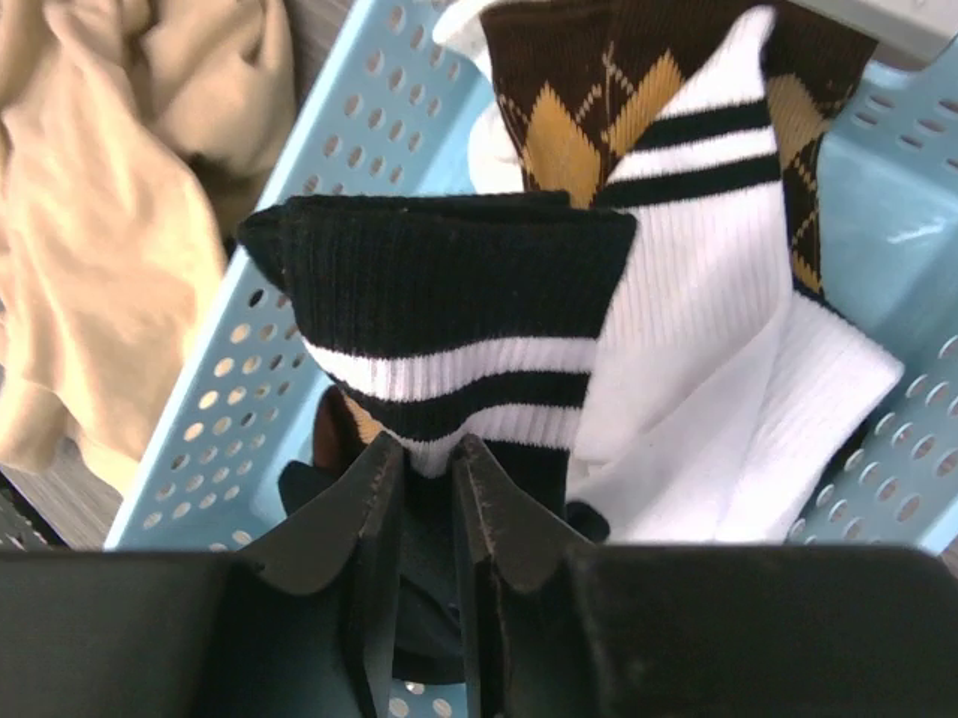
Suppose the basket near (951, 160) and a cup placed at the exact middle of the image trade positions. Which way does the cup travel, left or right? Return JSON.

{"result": "right"}

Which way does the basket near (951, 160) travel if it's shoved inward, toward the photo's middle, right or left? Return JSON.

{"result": "left"}

